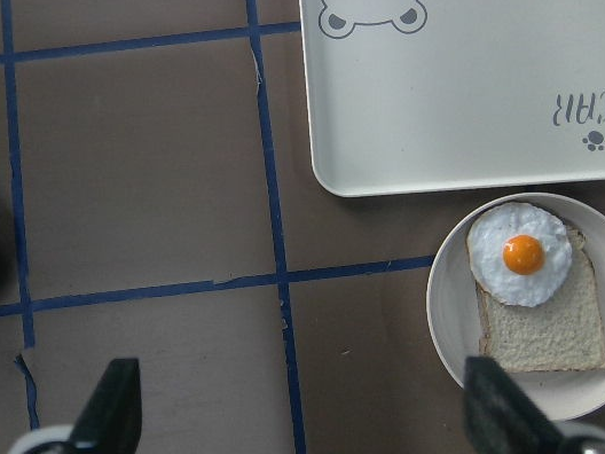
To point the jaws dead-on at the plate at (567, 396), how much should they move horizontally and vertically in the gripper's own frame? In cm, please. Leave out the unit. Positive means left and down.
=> -26.4, 16.6
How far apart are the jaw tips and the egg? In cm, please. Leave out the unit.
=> 36.9
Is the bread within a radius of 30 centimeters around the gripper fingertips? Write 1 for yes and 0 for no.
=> 0
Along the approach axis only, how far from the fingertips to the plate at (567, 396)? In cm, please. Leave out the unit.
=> 29.3
